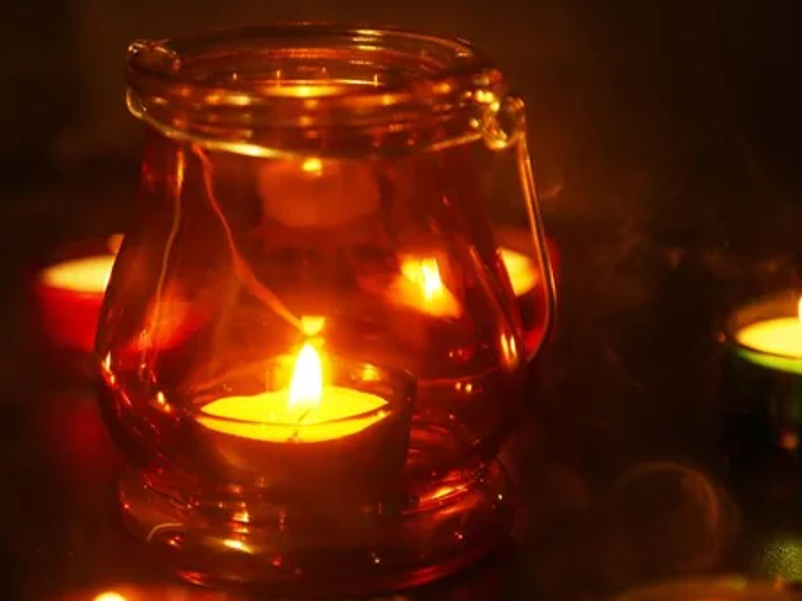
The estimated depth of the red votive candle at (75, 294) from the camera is 56.9 cm.
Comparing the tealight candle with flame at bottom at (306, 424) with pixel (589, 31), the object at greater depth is pixel (589, 31).
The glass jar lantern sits 50.2 cm from the camera.
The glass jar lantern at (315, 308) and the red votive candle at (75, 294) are 8.4 cm apart.
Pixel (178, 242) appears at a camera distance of 48.4 cm.
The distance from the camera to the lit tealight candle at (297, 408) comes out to 47.6 cm.
